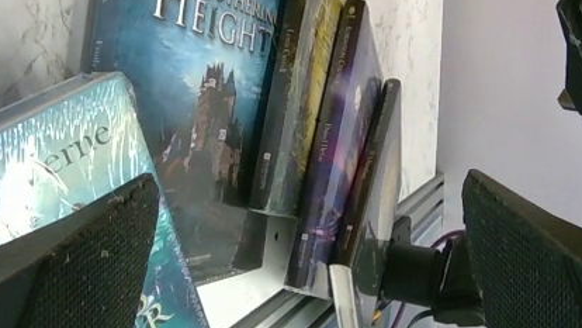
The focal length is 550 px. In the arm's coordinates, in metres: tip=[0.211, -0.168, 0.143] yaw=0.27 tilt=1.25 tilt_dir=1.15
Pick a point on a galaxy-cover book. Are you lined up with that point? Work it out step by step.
Galaxy-cover book: pixel (353, 85)
Going straight down, the gripper lands at: (70, 153)
Offset right in the picture ≈ 0.247 m
Offset up in the picture ≈ 0.019 m
Picture right, in the arm's axes = (cos(yaw), sin(yaw)) = (cos(0.27), sin(0.27)) = (0.964, 0.267)
Picture up, in the arm's axes = (-sin(yaw), cos(yaw)) = (-0.267, 0.964)
Move = offset right × picture right + offset up × picture up = 0.247 × (0.964, 0.267) + 0.019 × (-0.267, 0.964) = (0.233, 0.084) m
New position = tip + move = (0.211, -0.168) + (0.233, 0.084) = (0.444, -0.084) m
Distance to move = √(0.233² + 0.084²) = 0.248 m
Lined up (within 0.02 m)? 0.248 ≥ 0.02, so no
